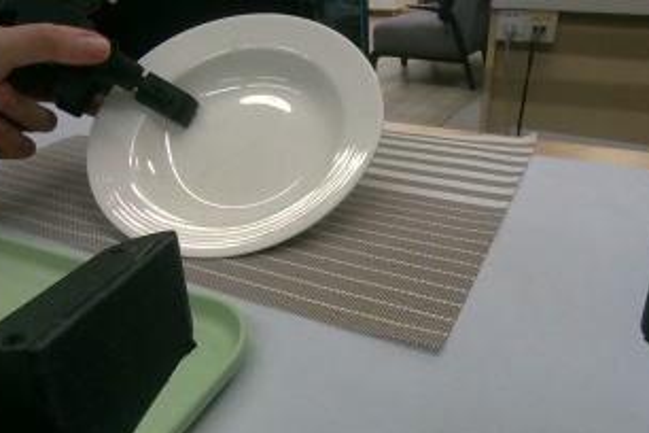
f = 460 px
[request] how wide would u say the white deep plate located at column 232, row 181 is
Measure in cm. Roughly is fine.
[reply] It measures about 21 centimeters.
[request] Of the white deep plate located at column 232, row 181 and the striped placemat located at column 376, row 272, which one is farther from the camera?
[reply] The white deep plate.
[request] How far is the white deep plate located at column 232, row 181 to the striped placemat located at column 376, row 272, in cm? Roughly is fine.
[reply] 13 centimeters or so.
